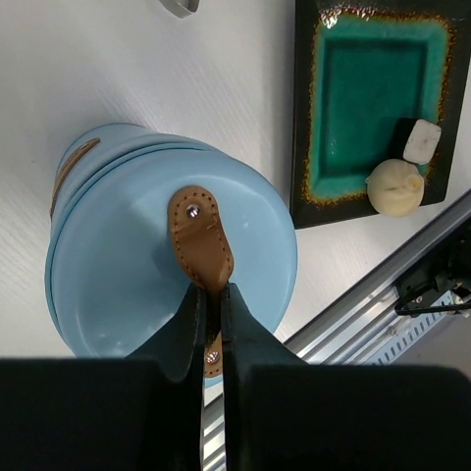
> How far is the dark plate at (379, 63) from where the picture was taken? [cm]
Around 35.8 centimeters
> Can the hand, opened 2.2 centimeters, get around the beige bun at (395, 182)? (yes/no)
No
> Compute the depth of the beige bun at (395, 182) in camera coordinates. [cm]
Around 36.7 centimeters
